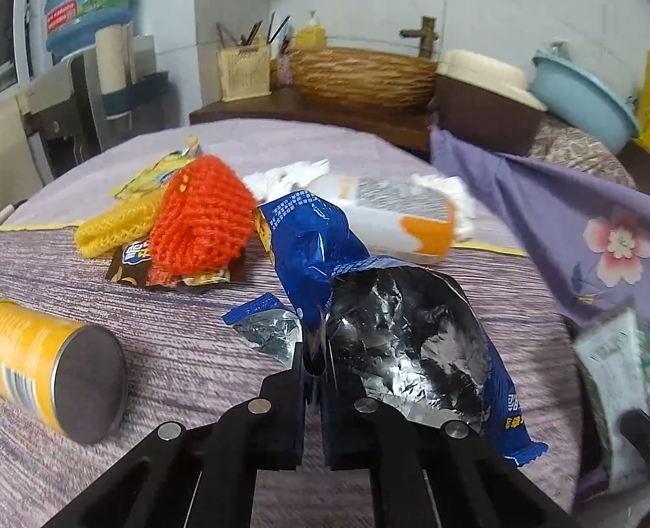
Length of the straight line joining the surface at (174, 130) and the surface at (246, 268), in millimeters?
approximately 418 millimeters

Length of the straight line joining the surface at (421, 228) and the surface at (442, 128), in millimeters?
approximately 451 millimeters

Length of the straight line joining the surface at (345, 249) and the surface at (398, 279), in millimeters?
approximately 29 millimeters

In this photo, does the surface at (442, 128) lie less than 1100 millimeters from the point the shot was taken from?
yep

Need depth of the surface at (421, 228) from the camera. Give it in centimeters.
approximately 18.0 centimeters

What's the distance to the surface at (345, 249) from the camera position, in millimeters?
approximately 133 millimeters

